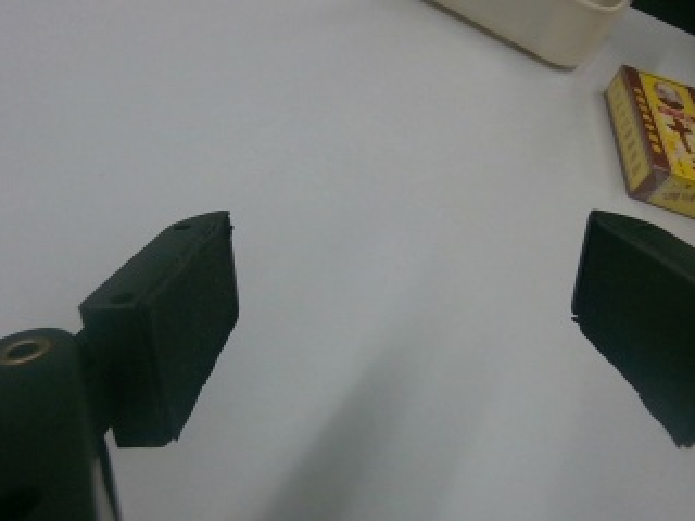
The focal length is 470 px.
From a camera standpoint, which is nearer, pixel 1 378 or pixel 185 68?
pixel 1 378

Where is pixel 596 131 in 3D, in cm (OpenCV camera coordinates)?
(16.6, -8.6, 30.3)

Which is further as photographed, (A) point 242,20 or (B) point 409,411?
(A) point 242,20

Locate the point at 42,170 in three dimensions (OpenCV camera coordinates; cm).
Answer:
(-12.1, -3.6, 19.4)

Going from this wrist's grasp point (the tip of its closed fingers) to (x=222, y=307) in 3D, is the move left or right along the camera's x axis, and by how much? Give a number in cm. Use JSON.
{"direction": "left", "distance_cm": 3.7}

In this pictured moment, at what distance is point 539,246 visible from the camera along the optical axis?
0.223 metres

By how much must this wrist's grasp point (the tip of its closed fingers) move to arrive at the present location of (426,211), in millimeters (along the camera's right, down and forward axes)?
(27, -19, 115)

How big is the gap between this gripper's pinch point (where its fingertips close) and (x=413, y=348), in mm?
78

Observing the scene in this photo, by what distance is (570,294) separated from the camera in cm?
20.7

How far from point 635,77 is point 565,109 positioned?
0.177ft

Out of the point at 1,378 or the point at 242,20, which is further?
the point at 242,20

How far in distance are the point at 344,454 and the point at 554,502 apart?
0.232 feet

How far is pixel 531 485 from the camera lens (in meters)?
0.150

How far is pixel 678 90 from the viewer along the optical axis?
1.021ft

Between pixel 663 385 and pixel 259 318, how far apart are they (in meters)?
0.128

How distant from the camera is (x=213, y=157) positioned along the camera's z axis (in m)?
0.218

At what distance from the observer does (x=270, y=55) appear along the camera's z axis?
0.281 metres

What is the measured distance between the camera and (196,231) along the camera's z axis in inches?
3.83

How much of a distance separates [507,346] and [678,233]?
0.148 m

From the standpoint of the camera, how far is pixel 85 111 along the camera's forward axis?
0.723 ft

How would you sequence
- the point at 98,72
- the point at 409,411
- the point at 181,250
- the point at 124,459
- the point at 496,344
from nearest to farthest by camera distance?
1. the point at 181,250
2. the point at 124,459
3. the point at 409,411
4. the point at 496,344
5. the point at 98,72

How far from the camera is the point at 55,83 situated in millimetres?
228

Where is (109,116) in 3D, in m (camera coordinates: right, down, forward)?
(-0.108, -0.066, 0.221)

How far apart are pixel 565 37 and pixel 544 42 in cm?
1.5

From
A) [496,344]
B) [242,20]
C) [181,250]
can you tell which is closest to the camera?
[181,250]

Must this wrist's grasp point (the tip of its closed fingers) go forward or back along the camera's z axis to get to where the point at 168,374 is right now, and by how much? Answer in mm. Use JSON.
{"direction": "back", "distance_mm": 29}

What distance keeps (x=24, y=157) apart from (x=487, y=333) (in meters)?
0.199
